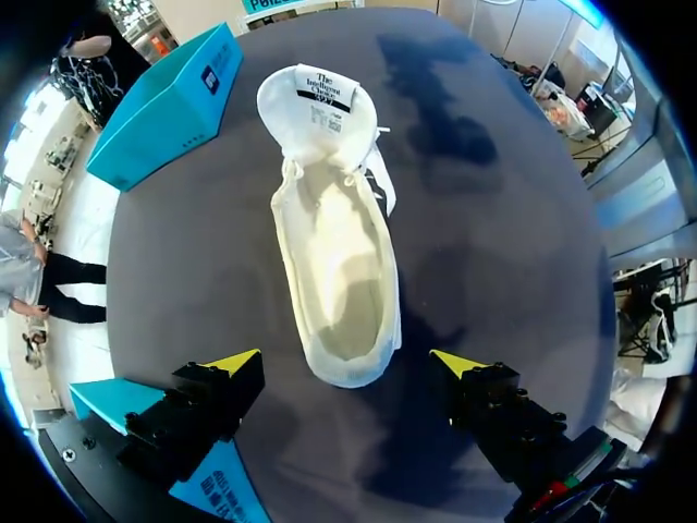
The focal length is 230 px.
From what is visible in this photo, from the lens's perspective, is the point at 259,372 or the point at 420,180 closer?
the point at 259,372

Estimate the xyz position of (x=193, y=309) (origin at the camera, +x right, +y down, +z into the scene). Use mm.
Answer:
(-202, 56, 251)

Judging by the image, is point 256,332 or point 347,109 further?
point 256,332

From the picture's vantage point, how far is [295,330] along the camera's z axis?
23.4 centimetres

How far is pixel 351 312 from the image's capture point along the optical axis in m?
0.218

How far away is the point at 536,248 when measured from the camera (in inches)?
8.69

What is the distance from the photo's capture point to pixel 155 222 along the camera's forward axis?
0.944ft

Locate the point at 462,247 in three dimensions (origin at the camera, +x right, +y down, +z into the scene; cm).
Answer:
(12.8, -2.1, 23.2)

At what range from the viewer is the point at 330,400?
0.216m

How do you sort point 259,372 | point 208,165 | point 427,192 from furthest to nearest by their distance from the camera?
point 208,165, point 427,192, point 259,372

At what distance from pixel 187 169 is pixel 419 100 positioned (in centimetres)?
39.8

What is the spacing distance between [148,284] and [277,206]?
0.315 meters

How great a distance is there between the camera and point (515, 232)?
228 mm

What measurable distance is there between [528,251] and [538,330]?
0.100 m

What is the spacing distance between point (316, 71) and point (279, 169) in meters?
0.194

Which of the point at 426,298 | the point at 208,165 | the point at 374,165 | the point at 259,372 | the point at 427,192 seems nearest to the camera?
the point at 259,372

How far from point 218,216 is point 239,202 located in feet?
0.118

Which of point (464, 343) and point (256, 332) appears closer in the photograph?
point (464, 343)

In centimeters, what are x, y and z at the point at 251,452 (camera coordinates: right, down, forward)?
(-12.5, 24.2, 20.7)

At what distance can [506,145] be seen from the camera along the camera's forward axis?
0.251 metres

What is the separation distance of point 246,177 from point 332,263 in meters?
0.180

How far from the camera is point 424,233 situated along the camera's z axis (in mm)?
239

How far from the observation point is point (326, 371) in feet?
0.366
